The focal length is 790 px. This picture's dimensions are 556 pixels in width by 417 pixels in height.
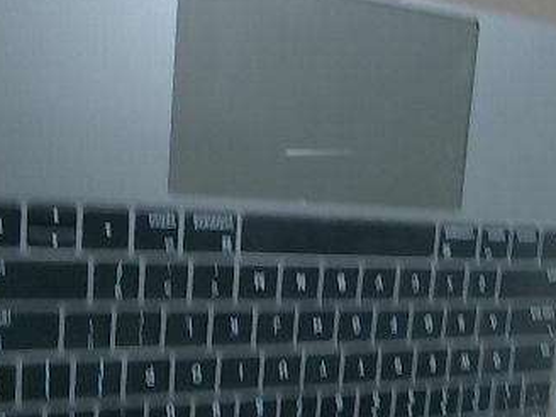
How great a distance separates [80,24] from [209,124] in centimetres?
5.8

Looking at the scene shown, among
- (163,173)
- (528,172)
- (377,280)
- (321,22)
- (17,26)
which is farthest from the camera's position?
(528,172)

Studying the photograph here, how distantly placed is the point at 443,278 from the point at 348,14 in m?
0.124

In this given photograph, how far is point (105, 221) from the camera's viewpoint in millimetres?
295

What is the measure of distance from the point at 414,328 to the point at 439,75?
11.3cm

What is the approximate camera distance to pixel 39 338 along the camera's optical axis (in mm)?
289

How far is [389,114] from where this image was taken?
1.111 feet

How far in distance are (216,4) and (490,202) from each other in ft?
0.508

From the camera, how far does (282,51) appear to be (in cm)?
31.7

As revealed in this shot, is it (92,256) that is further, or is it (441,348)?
(441,348)

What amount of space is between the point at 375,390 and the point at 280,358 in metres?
0.051

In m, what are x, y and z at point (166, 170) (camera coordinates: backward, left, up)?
(-0.302, 0.042, 0.014)

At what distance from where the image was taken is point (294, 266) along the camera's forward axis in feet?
1.071

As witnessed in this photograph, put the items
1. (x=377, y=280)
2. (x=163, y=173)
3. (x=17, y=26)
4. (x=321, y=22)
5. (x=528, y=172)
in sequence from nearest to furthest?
(x=17, y=26)
(x=163, y=173)
(x=321, y=22)
(x=377, y=280)
(x=528, y=172)

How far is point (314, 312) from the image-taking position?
13.09 inches

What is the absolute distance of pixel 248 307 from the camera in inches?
12.60

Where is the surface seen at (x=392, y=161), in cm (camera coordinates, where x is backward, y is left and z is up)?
(-34.1, -4.9, 2.0)

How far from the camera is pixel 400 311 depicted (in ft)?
1.148

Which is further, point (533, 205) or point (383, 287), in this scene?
point (533, 205)

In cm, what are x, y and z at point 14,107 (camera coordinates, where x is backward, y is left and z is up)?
(-28.0, 9.1, 3.5)

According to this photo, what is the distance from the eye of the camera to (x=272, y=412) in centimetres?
32.9

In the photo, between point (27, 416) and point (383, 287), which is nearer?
point (27, 416)

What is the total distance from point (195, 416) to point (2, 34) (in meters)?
0.160
